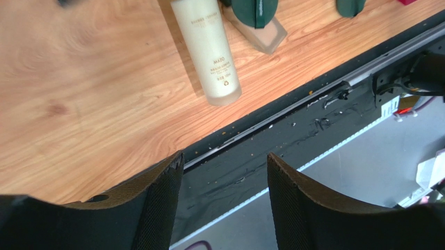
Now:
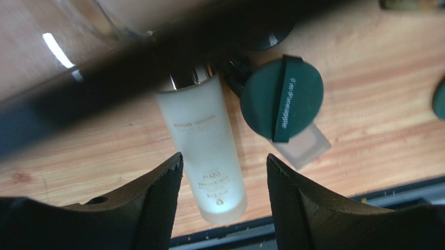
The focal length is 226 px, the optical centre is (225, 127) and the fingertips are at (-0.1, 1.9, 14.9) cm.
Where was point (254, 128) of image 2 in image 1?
[242, 20]
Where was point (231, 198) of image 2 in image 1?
[232, 81]
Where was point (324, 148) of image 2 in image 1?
[283, 36]
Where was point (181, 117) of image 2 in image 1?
[196, 14]
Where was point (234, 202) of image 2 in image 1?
[234, 86]
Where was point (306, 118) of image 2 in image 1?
[271, 11]
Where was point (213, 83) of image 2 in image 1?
out of view
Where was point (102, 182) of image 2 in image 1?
[126, 102]
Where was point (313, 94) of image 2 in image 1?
out of view
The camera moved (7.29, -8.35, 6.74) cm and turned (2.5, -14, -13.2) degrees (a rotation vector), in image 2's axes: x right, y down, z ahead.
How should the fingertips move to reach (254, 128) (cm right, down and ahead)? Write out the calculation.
Match in image 1: (242, 20)
Lens distortion: small
With the camera's turn undone = (242, 20) rotated by (-2.5, 14, 13.2) degrees = (323, 39)
Shift in y = 39 − 128 = -89 px
Pixels from centre = 39 − 127 = -88 px
Depth = (focal length × move down − pixels from centre × move ahead) / shift = (226 × (-8.35) − (-88) × 6.74) / (-89) = (-1887.1 − (-593.12)) / (-89) = -1293.98 / (-89) = 14.5 cm
Right of the camera = (x − centre x) × depth / focal length = (254 − 225) × 14.5 / 226 = 1.9 cm
Down from the camera = (y − centre y) × depth / focal length = (128 − 127) × 14.5 / 226 = 0.1 cm
Offset = (right, down, depth) − fingertips = (1.9, 0.1, 14.5) − (-0.1, 1.9, 14.9) = (2.0, -1.8, -0.4) cm
Would closing now pinch that exact spot? maybe
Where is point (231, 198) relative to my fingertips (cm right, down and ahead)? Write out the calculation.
Match in image 1: (232, 81)
Lens distortion: small
With the camera's turn undone = (232, 81) rotated by (-2.5, 14, 13.2) degrees = (298, 99)
Shift in y = 99 − 198 = -99 px
Pixels from centre = 99 − 127 = -28 px
Depth = (focal length × move down − pixels from centre × move ahead) / shift = (226 × (-8.35) − (-28) × 6.74) / (-99) = (-1887.1 − (-188.72)) / (-99) = -1698.38 / (-99) = 17.2 cm
Right of the camera = (x − centre x) × depth / focal length = (231 − 225) × 17.2 / 226 = 0.5 cm
Down from the camera = (y − centre y) × depth / focal length = (198 − 127) × 17.2 / 226 = 5.4 cm
Offset = (right, down, depth) − fingertips = (0.5, 5.4, 17.2) − (-0.1, 1.9, 14.9) = (0.6, 3.5, 2.3) cm
Would closing now pinch that exact spot? no
